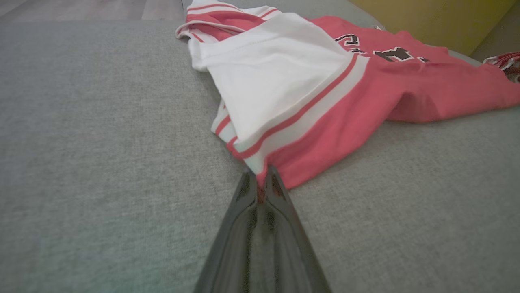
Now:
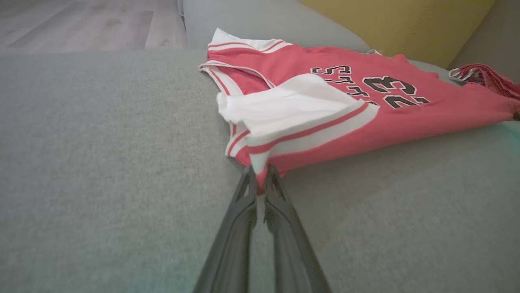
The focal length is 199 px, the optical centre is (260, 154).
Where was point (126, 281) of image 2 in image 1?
out of view
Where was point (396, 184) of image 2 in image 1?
[464, 215]
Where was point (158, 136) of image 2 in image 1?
[111, 137]
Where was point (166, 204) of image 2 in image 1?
[107, 263]
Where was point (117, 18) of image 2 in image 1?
out of view
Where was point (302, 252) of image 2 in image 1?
on the gripper
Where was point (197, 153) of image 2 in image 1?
[169, 166]
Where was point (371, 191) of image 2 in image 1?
[434, 228]
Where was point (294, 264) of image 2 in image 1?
on the gripper
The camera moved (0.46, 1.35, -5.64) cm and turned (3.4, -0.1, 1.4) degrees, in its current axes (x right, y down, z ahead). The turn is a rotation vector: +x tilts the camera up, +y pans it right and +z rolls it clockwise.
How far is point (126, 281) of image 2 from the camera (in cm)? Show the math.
Match in image 1: out of view, so can't triangulate
Depth by eye ≈ 9.4 cm
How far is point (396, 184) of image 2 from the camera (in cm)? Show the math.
Match in image 1: (464, 215)
Lens distortion: too large to triangulate
Depth by eye ≈ 16.2 cm
